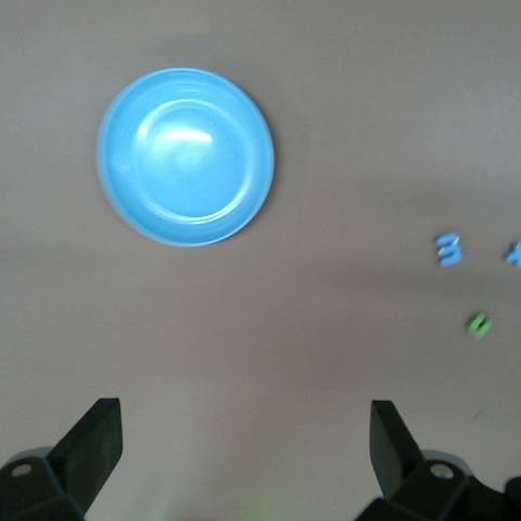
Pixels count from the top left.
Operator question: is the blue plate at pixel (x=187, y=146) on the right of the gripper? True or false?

False

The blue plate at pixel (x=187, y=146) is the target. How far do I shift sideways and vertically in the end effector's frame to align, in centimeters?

left: 9.0, up: 16.9

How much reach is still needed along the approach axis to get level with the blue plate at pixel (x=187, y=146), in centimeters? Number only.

34.7

